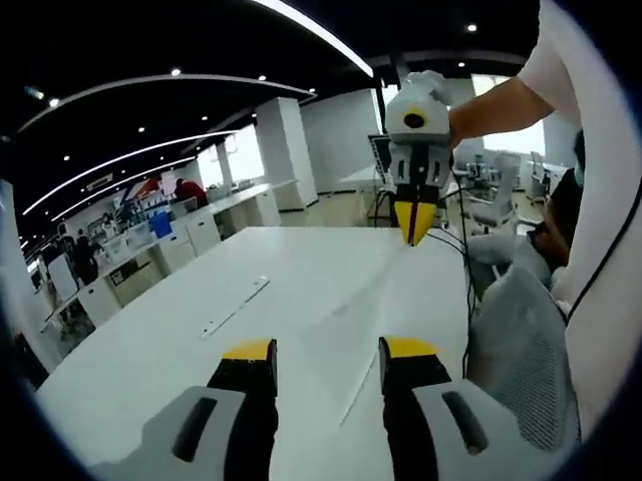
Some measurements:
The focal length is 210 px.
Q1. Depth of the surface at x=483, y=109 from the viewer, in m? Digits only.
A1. 0.20

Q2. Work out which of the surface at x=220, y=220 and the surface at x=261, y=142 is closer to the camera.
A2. surface at x=220, y=220

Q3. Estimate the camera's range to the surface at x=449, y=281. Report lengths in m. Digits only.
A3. 0.49

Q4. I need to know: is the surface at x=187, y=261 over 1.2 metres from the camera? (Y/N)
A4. Y

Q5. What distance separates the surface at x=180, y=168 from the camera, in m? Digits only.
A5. 5.43

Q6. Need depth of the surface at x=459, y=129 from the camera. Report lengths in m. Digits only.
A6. 0.23

